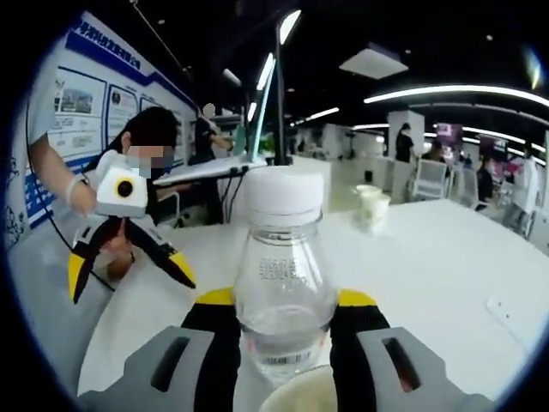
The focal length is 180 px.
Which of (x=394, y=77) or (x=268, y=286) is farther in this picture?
(x=394, y=77)

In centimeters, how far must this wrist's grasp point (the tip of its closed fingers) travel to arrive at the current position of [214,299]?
6.5

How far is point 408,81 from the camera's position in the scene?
2.39m

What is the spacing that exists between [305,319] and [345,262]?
0.24m

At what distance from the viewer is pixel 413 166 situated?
7.663 ft

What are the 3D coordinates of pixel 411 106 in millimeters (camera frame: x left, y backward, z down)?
(-3411, -3345, -2753)

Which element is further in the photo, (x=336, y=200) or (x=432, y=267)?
(x=336, y=200)

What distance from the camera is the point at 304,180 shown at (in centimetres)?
6.2

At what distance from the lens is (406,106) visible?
344.0cm

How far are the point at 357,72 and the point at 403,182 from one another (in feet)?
7.11

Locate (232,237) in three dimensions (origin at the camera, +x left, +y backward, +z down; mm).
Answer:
(109, -383, 60)

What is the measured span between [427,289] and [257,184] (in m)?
0.29

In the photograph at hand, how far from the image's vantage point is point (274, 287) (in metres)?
0.07

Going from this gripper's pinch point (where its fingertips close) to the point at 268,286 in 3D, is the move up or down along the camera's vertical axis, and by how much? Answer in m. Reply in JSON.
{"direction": "up", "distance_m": 0.024}

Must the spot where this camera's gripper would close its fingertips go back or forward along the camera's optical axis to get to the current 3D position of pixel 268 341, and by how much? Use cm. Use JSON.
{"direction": "back", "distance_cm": 5.8}

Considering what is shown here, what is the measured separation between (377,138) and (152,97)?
5.13 metres

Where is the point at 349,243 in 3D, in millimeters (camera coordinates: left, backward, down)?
(-135, -347, 68)

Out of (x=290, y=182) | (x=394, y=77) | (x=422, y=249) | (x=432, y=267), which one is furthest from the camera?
(x=394, y=77)

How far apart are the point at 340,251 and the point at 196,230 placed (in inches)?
13.27

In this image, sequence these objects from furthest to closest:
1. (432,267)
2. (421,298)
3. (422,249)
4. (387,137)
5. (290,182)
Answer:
(387,137), (422,249), (432,267), (421,298), (290,182)

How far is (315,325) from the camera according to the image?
73 mm

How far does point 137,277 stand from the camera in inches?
8.99

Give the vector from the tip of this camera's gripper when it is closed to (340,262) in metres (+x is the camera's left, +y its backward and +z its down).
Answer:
(-0.088, -0.164, 0.035)

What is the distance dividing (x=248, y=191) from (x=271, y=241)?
2.1 cm

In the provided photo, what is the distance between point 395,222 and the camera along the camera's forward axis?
0.43 m

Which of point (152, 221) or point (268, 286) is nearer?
point (268, 286)

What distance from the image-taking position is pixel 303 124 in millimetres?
4632
